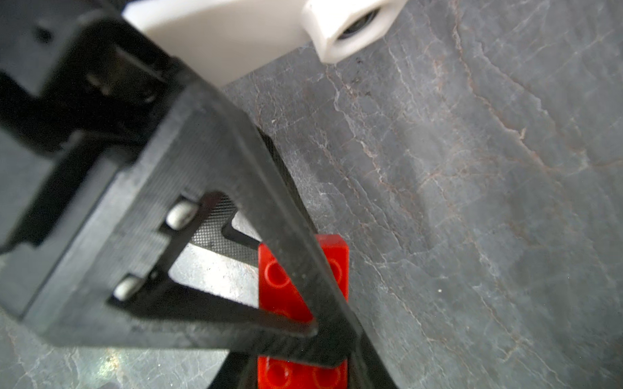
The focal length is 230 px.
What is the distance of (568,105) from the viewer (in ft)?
0.485

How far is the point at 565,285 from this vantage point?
0.152 m

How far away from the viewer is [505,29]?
0.148 m

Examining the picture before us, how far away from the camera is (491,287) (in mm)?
153

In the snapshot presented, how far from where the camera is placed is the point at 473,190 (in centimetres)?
15.2

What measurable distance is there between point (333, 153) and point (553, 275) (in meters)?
0.159

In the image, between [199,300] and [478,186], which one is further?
[478,186]

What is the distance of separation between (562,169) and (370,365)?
17.4 centimetres

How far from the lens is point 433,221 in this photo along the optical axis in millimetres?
153

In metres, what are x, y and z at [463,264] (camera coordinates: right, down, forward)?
(0.099, 0.043, 0.153)

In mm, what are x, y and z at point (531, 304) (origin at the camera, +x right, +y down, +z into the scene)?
(142, 66, 153)

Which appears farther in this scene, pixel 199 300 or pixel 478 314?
pixel 478 314

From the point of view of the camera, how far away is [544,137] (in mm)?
149

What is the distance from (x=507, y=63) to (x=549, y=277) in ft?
0.425

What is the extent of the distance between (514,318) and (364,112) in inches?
6.25

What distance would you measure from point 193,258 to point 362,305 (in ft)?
0.402

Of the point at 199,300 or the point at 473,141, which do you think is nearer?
the point at 199,300

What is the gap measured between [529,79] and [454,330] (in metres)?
0.158

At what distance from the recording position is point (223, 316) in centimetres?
6.4

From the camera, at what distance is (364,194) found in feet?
0.506

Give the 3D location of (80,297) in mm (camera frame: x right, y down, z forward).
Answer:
(-51, 21, 48)
